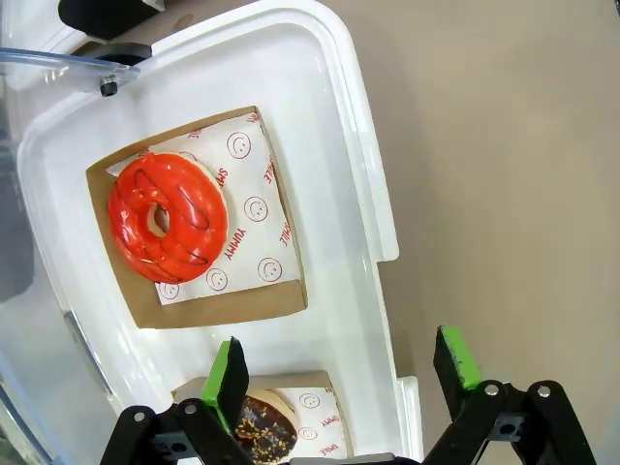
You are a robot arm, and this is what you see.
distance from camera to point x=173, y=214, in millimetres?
215
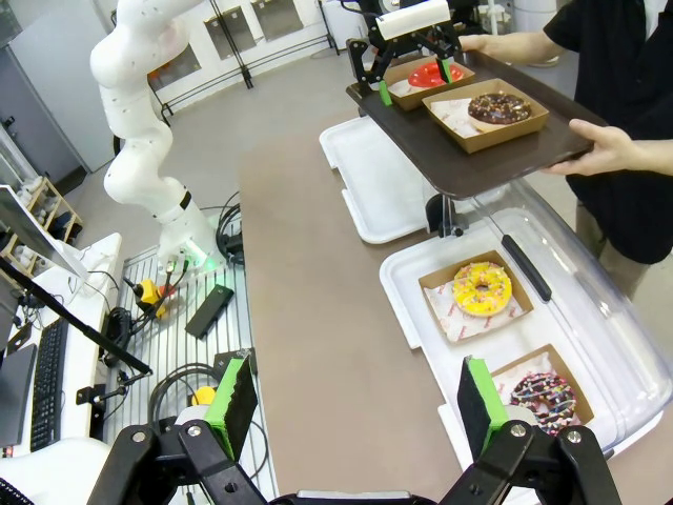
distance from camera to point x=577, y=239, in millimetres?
560
